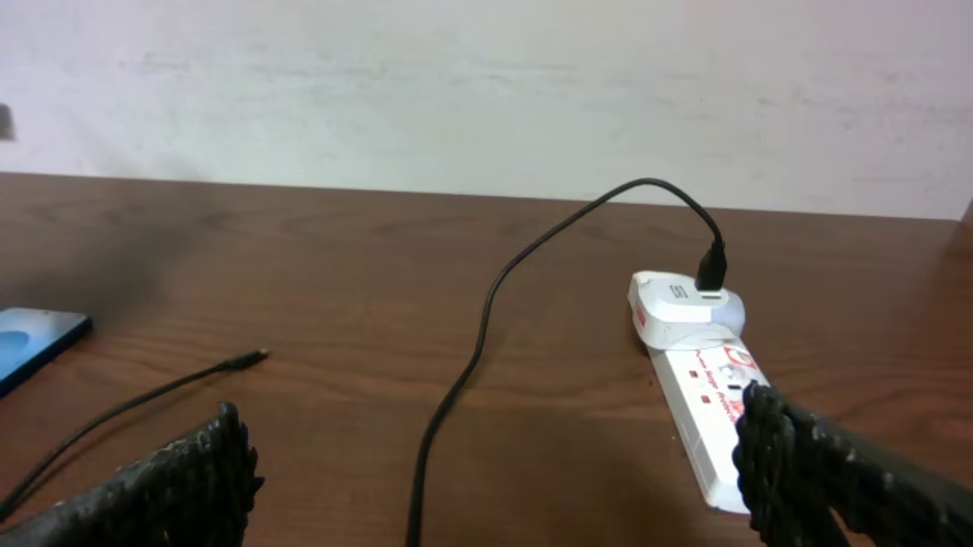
Which direction, right or left from the camera's perspective, does the phone at <38, 331> travel if someone pushes it directly away from the small black plug at <710, 274>?
Left
To have a horizontal scan of the image reach the phone at <38, 331> only after the small black plug at <710, 274>, should it begin at the left or right edge?
Right
